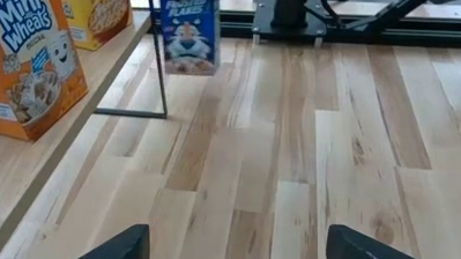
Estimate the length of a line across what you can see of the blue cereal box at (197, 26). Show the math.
Physical size ≈ 7.5 cm
Edges: (162, 26), (218, 26)
Size in pixels = 218 − 162 = 56 px
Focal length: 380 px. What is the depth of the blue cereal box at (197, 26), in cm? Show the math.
Depth = focal length × physical size / size in pixels = 380 × 7.5 / 56 = 50.9 cm
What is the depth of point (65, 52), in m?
0.270
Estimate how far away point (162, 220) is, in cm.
39.7
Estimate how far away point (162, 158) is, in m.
0.465
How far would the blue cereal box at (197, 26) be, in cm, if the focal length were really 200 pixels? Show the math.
Depth = focal length × physical size / size in pixels = 200 × 7.5 / 56 = 26.8 cm
